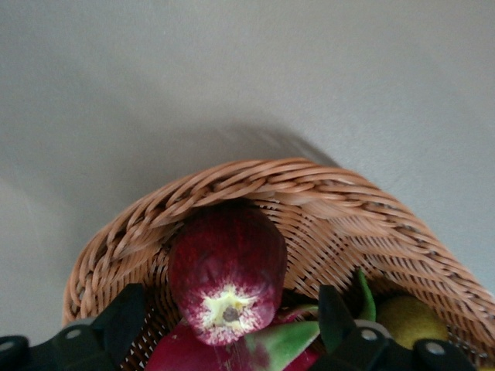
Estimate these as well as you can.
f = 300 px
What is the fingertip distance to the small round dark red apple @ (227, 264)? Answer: 33 mm
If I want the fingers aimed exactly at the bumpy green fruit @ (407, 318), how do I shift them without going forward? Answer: right by 123 mm, then down by 35 mm
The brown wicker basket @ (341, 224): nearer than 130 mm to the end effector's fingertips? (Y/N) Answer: Y
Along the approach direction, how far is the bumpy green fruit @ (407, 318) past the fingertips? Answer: 45 mm
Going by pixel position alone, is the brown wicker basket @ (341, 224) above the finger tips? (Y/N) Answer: Y
